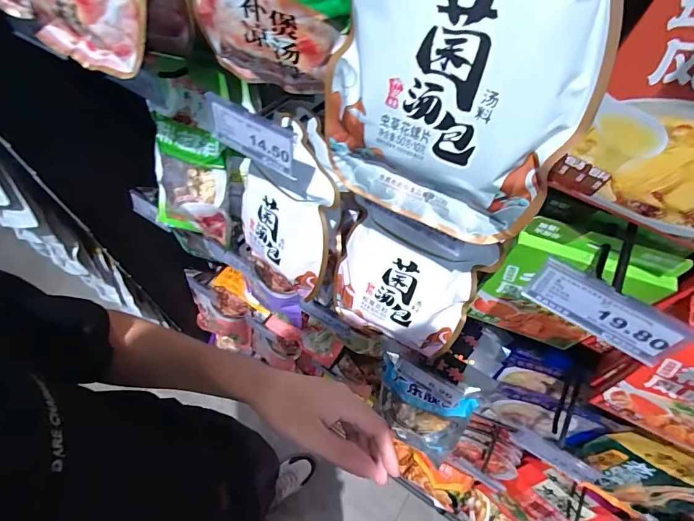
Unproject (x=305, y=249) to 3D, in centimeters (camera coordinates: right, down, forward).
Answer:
(-5.0, -1.4, 46.8)

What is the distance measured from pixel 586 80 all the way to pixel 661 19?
37 mm

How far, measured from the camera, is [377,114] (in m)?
0.261

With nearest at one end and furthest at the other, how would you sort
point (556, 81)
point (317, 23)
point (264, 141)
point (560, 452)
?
point (556, 81) → point (317, 23) → point (264, 141) → point (560, 452)

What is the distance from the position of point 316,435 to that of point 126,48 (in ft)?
1.213

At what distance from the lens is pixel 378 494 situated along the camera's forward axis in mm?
1244

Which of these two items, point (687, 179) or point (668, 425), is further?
point (668, 425)

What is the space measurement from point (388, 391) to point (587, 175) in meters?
0.527

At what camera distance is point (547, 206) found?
37.8 centimetres

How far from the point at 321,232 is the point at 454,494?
38.84 inches

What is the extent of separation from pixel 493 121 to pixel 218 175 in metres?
0.364

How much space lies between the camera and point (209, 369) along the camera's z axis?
1.200 ft

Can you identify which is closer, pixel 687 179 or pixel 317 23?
pixel 687 179

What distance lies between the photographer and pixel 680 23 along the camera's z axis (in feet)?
0.599

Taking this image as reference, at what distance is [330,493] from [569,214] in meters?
1.211

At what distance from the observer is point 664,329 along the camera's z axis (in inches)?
10.09

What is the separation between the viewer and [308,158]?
1.357 ft

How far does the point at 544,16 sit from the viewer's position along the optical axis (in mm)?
189

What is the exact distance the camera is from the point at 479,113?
22.7 cm

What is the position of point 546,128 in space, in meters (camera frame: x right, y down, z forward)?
(0.114, -0.075, 0.222)

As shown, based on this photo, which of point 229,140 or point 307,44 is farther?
point 229,140

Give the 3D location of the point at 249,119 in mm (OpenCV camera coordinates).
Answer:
(-87, -125, 346)

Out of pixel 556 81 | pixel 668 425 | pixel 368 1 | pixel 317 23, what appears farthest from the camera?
pixel 668 425
